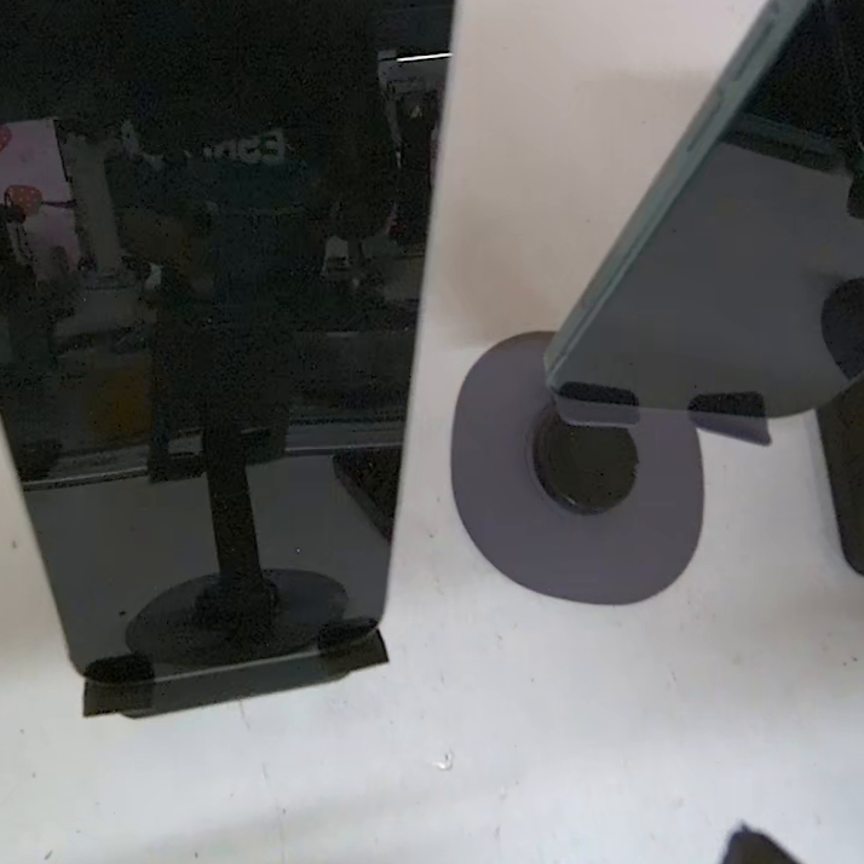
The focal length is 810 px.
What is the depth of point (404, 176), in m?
0.118
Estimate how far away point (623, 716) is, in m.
0.237
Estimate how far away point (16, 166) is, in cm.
10.6
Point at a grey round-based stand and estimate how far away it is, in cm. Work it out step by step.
Location: (582, 548)
Edge pixels: (455, 414), (694, 552)
Size in pixels = sqrt((694 - 455)**2 + (552 - 414)**2) = 276 px
True size ~ 8.4 cm
Depth = focal length * true size / size in pixels = 810 * 8.4 / 276 = 24.7 cm
